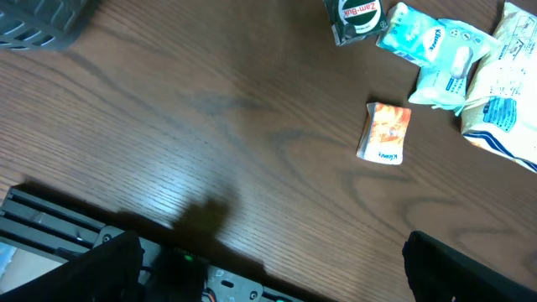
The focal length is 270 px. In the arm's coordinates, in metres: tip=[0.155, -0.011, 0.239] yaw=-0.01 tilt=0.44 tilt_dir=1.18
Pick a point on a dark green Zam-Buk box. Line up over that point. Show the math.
Dark green Zam-Buk box: pixel (357, 16)
Where the gripper would land: (235, 167)
Error right in the image ≈ 0.144 m
Error up in the image ≈ 0.186 m
Image right, in the arm's axes = (cos(yaw), sin(yaw)) = (cos(-0.01), sin(-0.01)) = (1.000, -0.010)
Image up, in the arm's axes = (-sin(yaw), cos(yaw)) = (0.010, 1.000)
Move = error right * image right + error up * image up = 0.144 * (1.000, -0.010) + 0.186 * (0.010, 1.000) = (0.146, 0.185) m
New position = tip + move = (0.155, -0.011) + (0.146, 0.185) = (0.301, 0.174) m
Length of the move = sqrt(0.146^2 + 0.185^2) = 0.236 m
Already lined up (within 0.02 m)? 0.236 >= 0.02, so no
